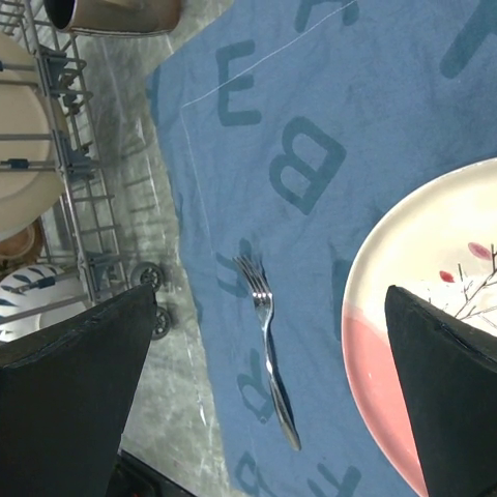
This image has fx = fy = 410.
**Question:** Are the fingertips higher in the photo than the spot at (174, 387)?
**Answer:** yes

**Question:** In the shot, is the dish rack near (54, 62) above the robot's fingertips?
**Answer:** yes

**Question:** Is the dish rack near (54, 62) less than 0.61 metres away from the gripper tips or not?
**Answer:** yes

